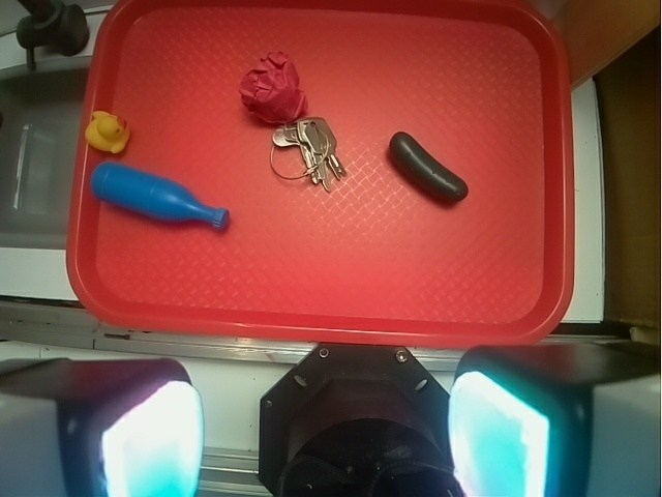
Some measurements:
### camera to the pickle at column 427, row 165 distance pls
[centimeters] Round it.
25

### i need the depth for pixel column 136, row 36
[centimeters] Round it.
28

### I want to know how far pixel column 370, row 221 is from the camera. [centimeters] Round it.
27

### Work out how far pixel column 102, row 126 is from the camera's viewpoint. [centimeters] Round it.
25

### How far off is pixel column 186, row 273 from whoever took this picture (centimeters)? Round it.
27

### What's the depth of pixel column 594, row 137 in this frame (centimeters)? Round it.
28

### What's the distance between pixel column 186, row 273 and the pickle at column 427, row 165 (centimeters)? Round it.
20

